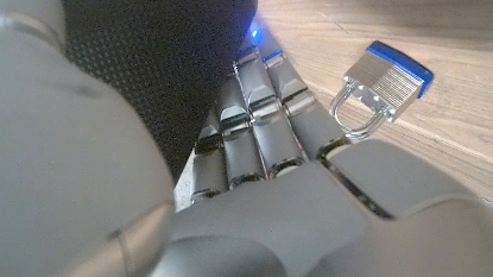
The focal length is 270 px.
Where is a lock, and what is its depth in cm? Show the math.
Location: (381, 89)
Opposite edges: (349, 70), (400, 113)
Size in pixels = √((400 − 349)² + (113 − 70)²) = 67 px
Real size ≈ 4.9 cm
Distance from the camera = focal length × real size ÷ size in pixels = 270 × 4.9 ÷ 67 = 19.7 cm
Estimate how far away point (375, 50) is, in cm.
21.8
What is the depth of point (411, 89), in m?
0.195
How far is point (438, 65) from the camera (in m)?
0.188
